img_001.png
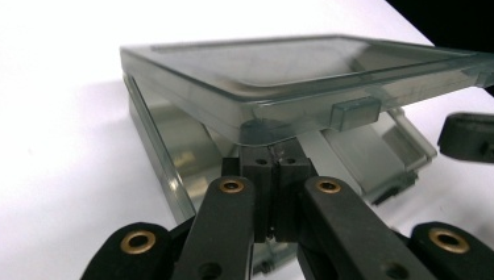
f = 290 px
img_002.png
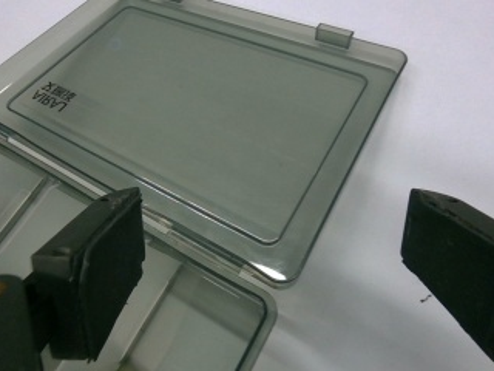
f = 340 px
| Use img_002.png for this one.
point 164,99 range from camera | 0.195 metres |
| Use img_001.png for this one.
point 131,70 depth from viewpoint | 0.172 metres |
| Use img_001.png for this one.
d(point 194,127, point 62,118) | 0.084 metres |
